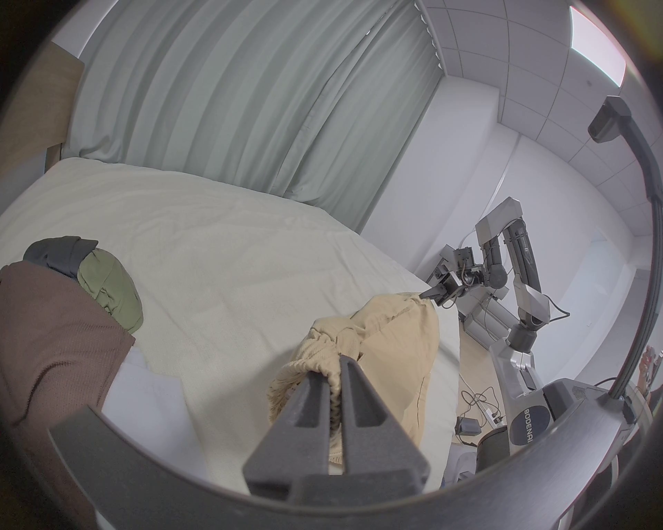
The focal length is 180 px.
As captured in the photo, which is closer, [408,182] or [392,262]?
[392,262]

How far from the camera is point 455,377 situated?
0.377m

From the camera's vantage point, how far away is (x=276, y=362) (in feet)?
0.761

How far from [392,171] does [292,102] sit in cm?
151.6

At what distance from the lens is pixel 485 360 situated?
1.503m

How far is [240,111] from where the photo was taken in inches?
30.20

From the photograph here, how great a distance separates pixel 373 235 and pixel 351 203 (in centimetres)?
57.5

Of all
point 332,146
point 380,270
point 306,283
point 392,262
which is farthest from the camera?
point 332,146

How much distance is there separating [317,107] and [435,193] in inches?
63.27

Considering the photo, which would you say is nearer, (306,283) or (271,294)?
(271,294)

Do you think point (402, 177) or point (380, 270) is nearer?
point (380, 270)

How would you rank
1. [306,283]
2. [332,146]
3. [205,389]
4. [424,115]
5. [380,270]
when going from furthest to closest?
1. [424,115]
2. [332,146]
3. [380,270]
4. [306,283]
5. [205,389]

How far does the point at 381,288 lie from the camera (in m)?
0.640

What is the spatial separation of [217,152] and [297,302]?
107.7cm

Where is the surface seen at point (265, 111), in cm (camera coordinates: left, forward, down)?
(40.8, 84.9, -95.1)

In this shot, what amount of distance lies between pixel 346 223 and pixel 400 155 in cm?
112.6

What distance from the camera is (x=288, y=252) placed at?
54.4cm

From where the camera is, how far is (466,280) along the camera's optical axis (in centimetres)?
38.3

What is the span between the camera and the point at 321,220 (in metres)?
1.234

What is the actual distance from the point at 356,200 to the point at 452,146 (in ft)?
4.610

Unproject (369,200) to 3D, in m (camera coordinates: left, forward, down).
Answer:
(-0.469, 2.093, -0.798)

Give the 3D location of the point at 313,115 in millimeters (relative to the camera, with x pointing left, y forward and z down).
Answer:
(125, 1034, -1066)

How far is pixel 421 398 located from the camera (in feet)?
0.852
